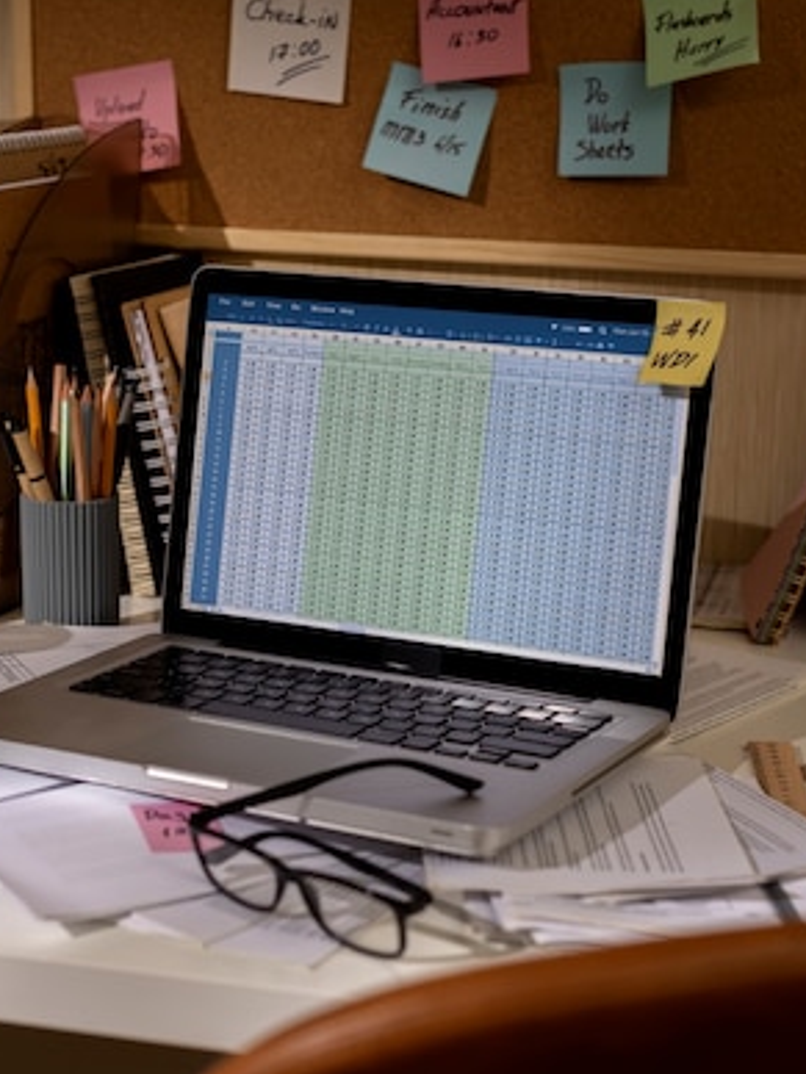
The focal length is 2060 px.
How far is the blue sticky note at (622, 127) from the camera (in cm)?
161.3
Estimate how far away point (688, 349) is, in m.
1.280
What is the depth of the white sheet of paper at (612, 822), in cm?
109.2
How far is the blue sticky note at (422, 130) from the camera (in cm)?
165.7
